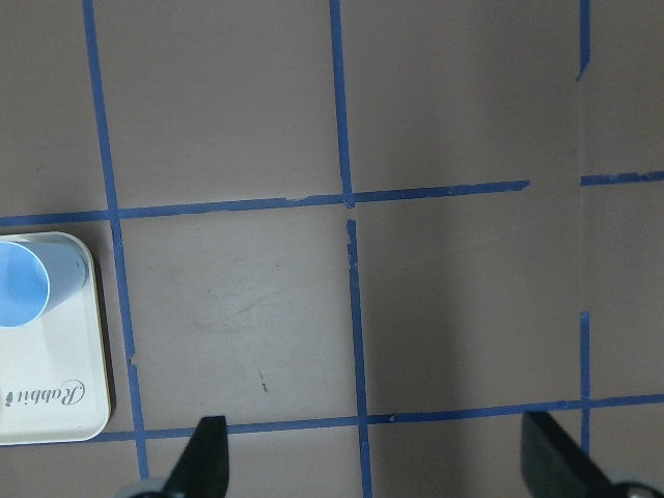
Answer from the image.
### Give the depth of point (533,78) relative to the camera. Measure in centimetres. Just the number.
47.8

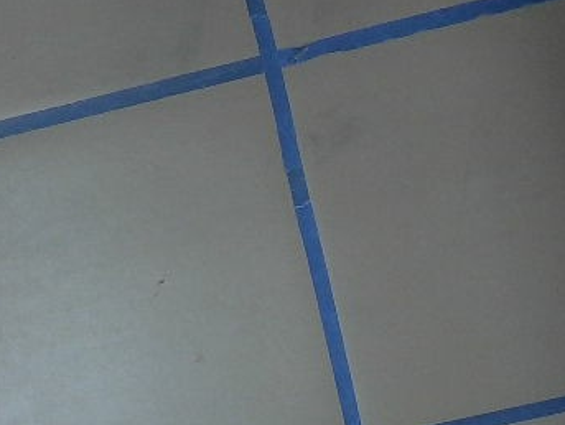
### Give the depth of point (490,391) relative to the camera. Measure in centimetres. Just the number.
46.4

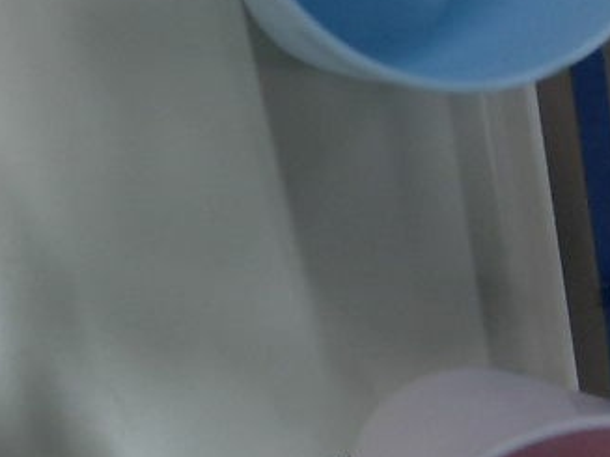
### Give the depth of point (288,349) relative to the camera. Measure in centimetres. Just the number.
22.5

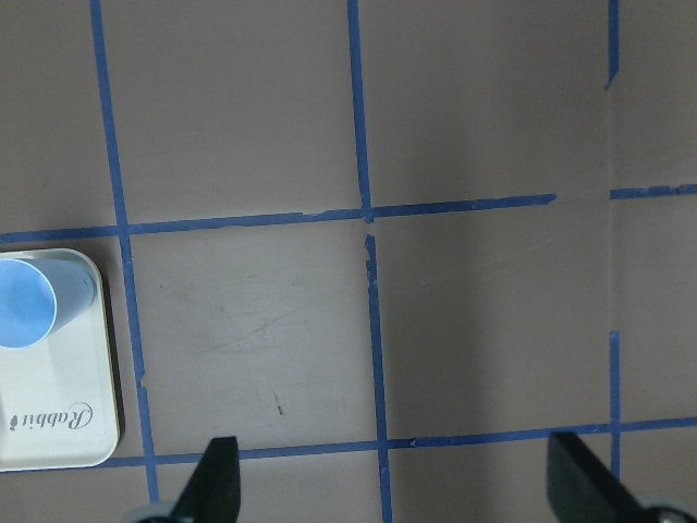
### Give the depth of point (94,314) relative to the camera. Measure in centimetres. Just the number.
49.9

